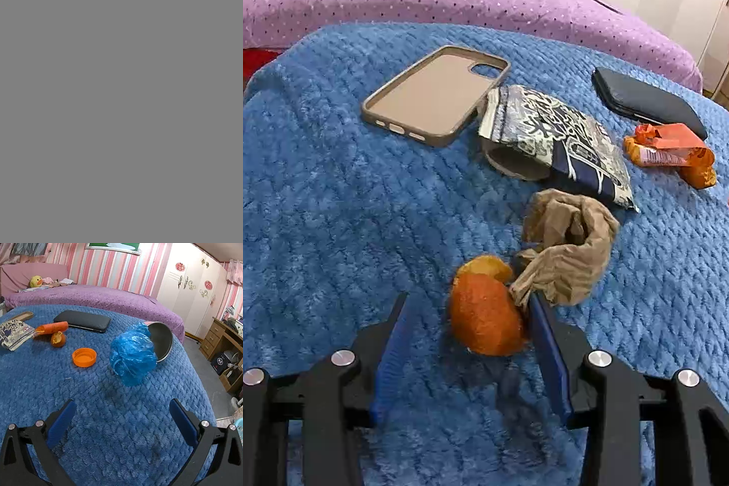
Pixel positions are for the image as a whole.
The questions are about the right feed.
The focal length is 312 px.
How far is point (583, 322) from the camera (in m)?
0.138
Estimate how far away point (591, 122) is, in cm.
22.3
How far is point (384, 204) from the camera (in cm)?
16.0
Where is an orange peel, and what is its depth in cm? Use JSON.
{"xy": [488, 319], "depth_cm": 11.1}
